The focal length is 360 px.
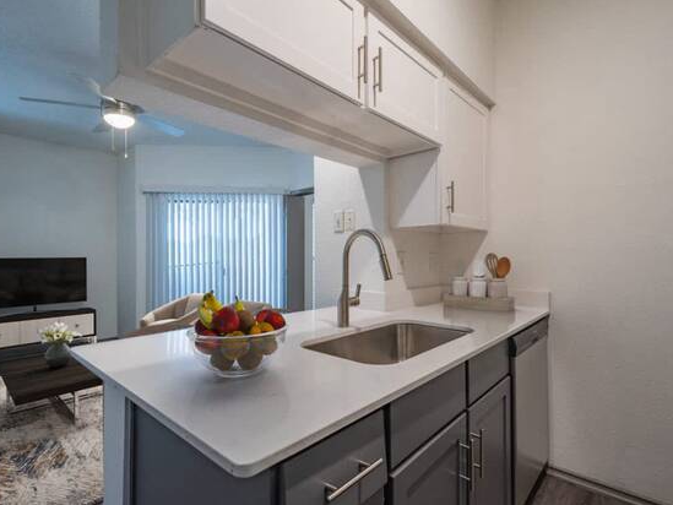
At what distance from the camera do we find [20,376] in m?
2.46

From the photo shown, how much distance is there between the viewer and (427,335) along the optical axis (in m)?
1.52

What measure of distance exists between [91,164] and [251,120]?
4800 millimetres

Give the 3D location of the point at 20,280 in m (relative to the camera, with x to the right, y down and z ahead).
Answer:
(-3.64, 0.32, 4.28)

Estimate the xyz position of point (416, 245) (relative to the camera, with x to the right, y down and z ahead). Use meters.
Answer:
(0.45, -0.04, 2.02)

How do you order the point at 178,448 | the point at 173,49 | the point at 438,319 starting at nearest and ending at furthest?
the point at 178,448 → the point at 173,49 → the point at 438,319

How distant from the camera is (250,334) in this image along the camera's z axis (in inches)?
31.3

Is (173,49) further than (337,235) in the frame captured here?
No

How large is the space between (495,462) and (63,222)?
5.44 m

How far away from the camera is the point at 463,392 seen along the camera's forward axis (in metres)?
1.04

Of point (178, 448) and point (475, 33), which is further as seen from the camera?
point (475, 33)

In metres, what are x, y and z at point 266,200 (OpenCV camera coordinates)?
(-0.94, -0.71, 4.92)

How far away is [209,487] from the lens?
604 millimetres

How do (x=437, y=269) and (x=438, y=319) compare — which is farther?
(x=437, y=269)

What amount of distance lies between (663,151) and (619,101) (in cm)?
31

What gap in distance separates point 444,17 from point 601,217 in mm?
1169

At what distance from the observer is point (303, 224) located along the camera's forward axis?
5.03m

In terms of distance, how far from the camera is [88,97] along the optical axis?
10.8ft

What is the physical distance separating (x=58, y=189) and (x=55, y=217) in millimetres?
359

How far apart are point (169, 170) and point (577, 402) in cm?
479

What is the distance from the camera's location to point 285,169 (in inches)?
194

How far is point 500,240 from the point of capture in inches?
78.7

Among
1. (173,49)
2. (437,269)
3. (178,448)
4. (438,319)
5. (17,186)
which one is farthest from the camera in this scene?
(17,186)
